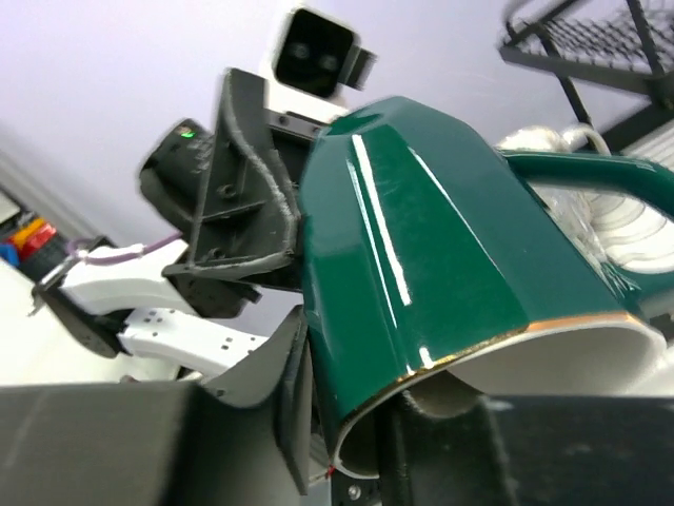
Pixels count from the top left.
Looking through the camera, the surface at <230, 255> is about 7.2 inches away.
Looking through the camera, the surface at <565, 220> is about 16.6 inches away.
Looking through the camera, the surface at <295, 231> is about 5.3 inches away.
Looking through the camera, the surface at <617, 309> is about 3.3 inches away.
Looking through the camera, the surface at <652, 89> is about 9.7 inches away.
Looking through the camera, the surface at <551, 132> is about 18.6 inches away.
